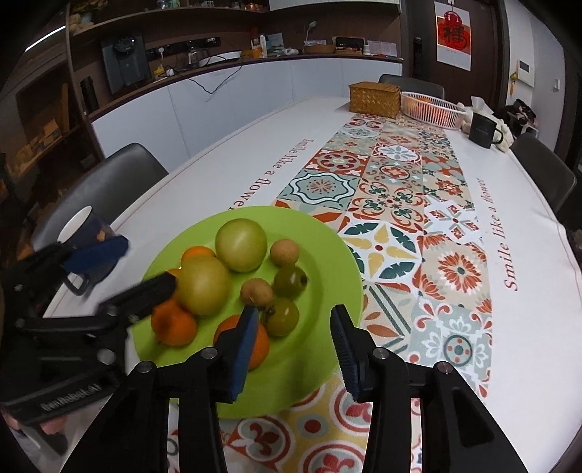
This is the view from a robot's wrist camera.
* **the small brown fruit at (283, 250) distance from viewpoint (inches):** 8.0
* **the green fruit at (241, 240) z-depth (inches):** 7.5
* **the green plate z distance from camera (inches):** 5.7
